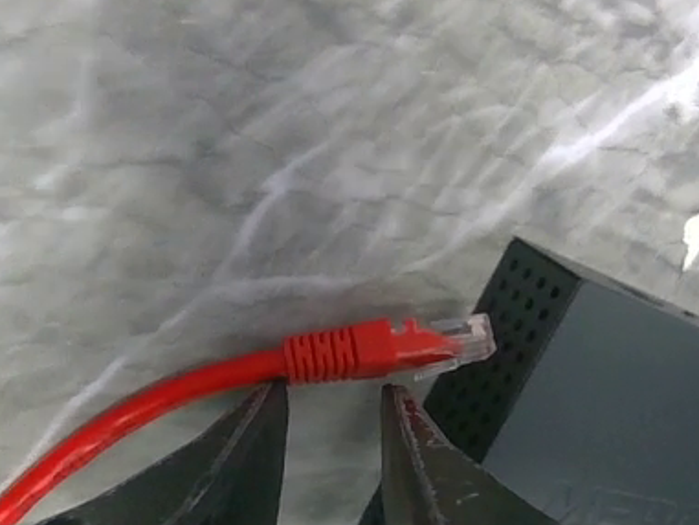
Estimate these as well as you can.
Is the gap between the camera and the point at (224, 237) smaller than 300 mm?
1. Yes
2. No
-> 1
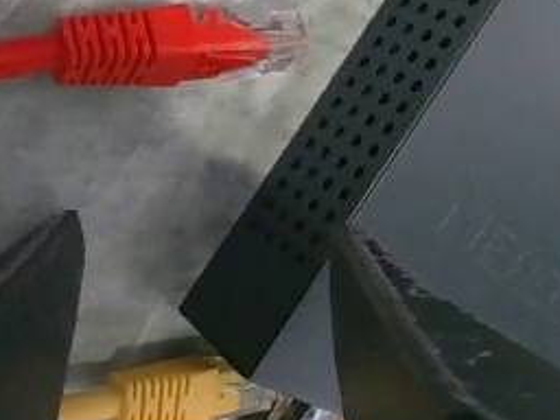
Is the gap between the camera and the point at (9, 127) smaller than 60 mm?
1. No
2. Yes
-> 1
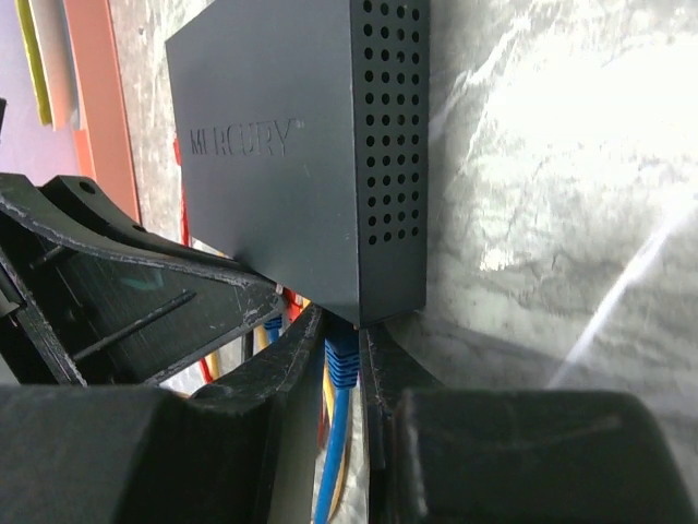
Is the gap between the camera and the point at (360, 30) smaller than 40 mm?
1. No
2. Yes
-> 1
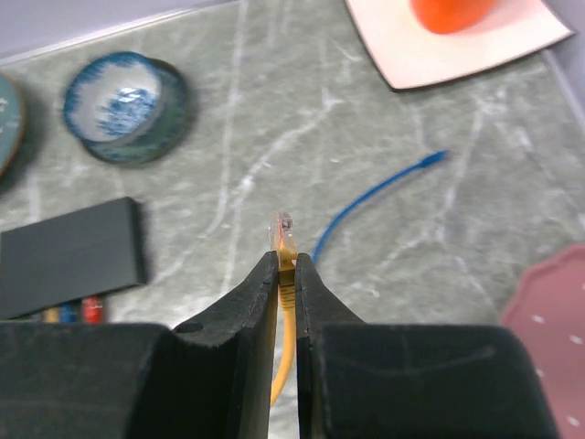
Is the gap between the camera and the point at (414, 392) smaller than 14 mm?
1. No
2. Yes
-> 1
